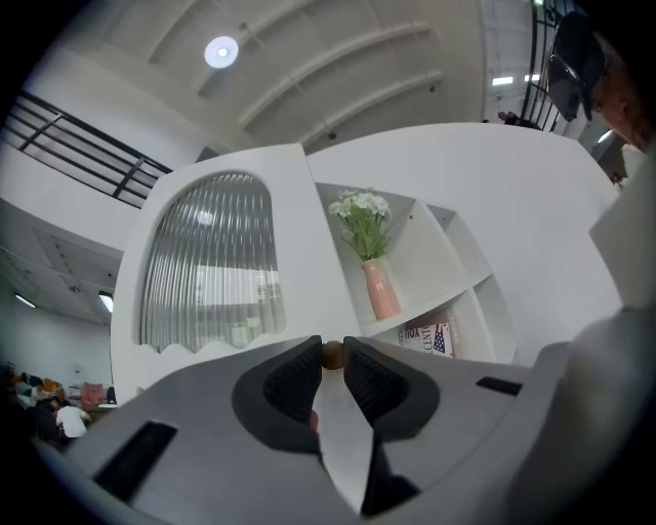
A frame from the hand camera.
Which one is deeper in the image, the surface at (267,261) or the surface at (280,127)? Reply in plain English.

That would be the surface at (280,127).

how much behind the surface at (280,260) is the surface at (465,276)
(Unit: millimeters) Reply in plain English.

Depth difference is 209 millimetres.

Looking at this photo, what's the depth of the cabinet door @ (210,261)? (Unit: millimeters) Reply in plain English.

Around 151 millimetres.

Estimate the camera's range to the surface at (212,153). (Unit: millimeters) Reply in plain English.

I'd say 2269 millimetres.

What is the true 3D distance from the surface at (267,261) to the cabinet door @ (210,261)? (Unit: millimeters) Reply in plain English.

The distance is about 72 millimetres.

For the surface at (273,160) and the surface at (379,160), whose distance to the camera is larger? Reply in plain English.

The surface at (379,160) is the farther one.

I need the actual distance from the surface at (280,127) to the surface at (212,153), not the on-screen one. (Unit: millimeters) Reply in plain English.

My estimate is 1919 millimetres.

